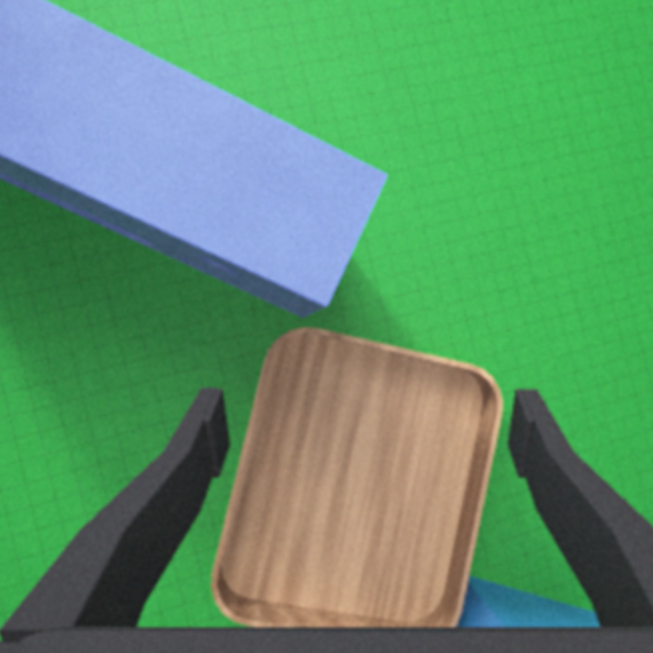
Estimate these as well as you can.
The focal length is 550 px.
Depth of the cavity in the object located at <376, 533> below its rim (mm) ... 19
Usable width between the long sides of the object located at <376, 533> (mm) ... 106
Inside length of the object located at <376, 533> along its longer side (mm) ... 122
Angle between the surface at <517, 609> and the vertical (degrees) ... 0
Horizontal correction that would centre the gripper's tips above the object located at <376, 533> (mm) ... 43
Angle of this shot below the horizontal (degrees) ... 84
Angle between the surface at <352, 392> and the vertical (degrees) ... 90
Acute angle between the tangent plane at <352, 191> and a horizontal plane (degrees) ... 0
